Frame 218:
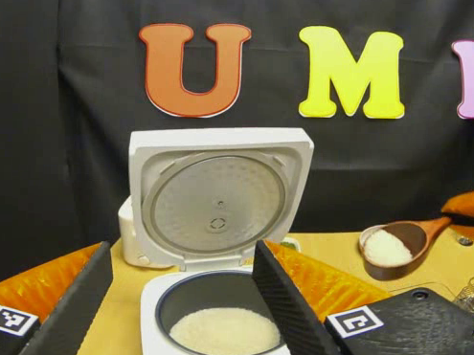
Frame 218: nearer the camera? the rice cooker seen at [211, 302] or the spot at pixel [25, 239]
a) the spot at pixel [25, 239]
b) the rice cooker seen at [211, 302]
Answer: b) the rice cooker seen at [211, 302]
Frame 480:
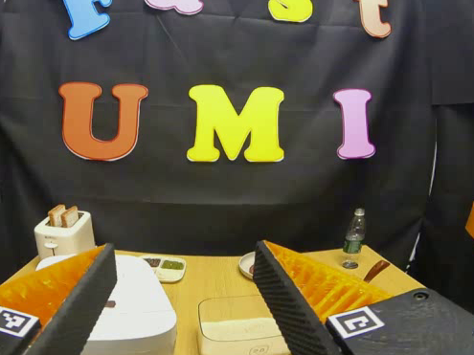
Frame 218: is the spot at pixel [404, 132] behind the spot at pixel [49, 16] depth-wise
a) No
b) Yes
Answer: b) Yes
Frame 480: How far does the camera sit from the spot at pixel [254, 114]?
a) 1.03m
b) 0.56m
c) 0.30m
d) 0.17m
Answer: a) 1.03m
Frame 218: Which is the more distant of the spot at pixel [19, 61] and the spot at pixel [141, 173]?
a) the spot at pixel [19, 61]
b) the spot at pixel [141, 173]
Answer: a) the spot at pixel [19, 61]
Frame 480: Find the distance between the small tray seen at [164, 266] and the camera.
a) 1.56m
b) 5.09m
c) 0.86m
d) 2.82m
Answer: c) 0.86m
